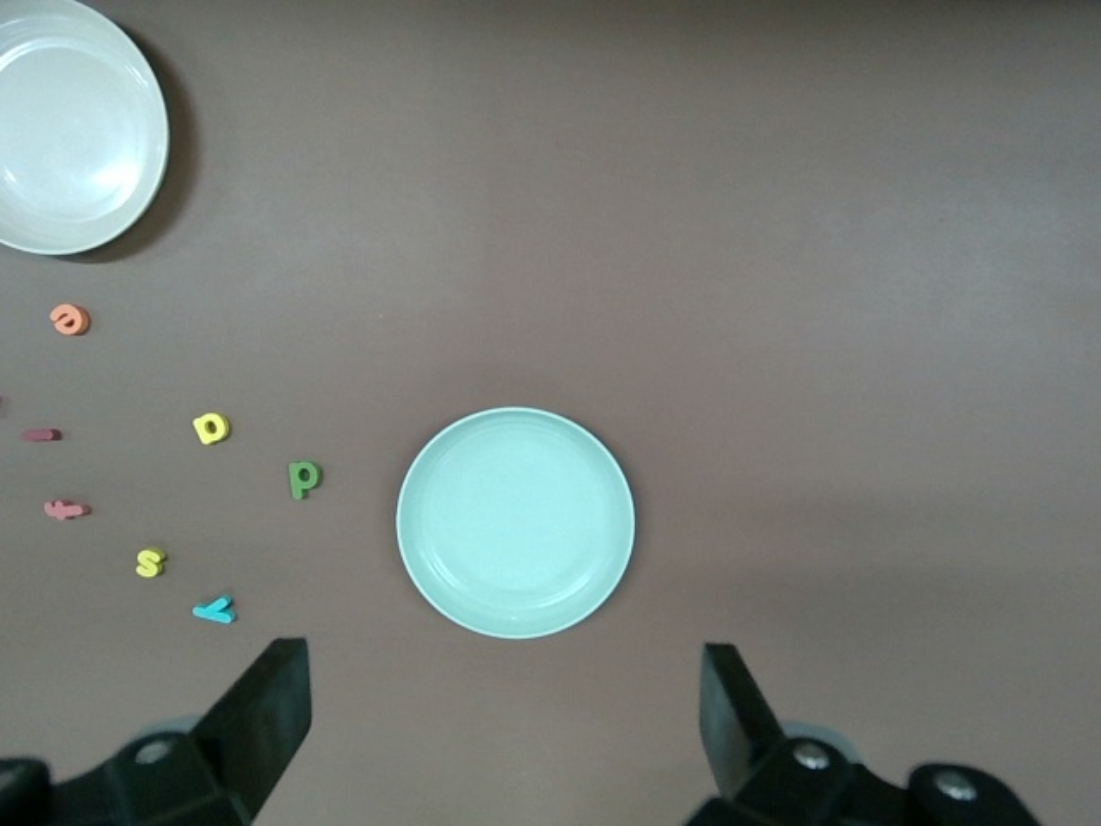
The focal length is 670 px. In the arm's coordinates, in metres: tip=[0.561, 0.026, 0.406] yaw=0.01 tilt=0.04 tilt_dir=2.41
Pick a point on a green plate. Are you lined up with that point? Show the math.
Green plate: at (518, 522)
Where the gripper would land: (552, 444)
Gap right in the image: about -0.031 m
Gap up in the image: about -0.068 m
Image right, in the arm's axes = (cos(yaw), sin(yaw)) = (cos(0.01), sin(0.01)) = (1.000, 0.010)
Image up, in the arm's axes = (-sin(yaw), cos(yaw)) = (-0.010, 1.000)
Move = gap right * image right + gap up * image up = -0.031 * (1.000, 0.010) + (-0.068) * (-0.010, 1.000) = (-0.030, -0.068) m
Goal = tip + move = (0.561, 0.026) + (-0.030, -0.068) = (0.531, -0.042) m
Distance to move = sqrt((-0.030)^2 + (-0.068)^2) = 0.074 m
Lined up (within 0.02 m)? 0.074 >= 0.02, so no
